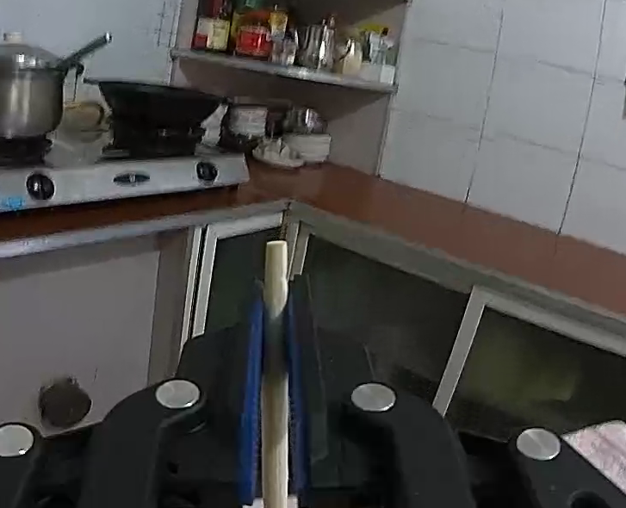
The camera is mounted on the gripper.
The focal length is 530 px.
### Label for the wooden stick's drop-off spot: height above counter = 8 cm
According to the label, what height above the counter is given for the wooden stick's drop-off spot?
8 cm

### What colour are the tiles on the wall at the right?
White

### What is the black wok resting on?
The black wok is on the gas stove.

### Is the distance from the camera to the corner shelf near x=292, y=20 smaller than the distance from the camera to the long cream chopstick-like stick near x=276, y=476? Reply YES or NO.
NO.

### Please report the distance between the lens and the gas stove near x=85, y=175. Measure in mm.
Measured from the camera, the gas stove near x=85, y=175 is 920 millimetres away.

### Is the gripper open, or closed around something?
Closed around a stick

